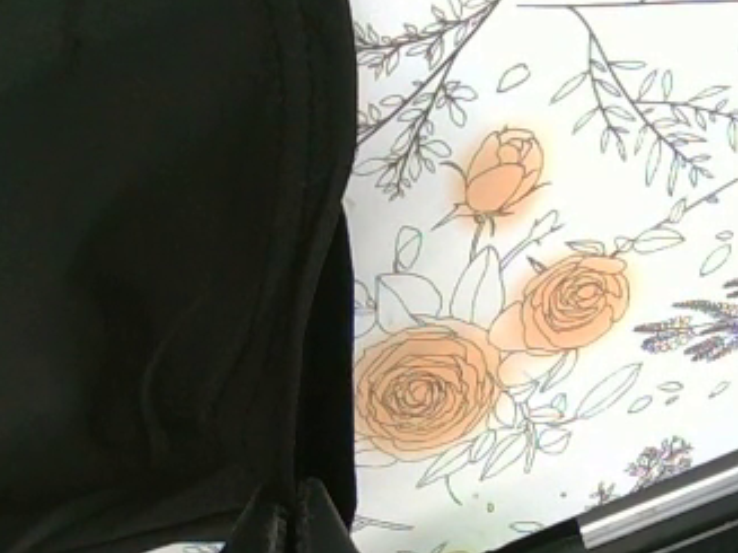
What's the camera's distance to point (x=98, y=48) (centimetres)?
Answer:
16.0
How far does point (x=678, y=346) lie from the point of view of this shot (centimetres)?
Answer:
22.4
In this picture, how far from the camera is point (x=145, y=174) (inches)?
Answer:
6.8
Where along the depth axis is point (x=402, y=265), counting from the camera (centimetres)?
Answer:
19.7
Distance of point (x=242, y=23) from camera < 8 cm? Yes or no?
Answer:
No.
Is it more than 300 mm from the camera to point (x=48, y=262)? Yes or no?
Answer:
No.
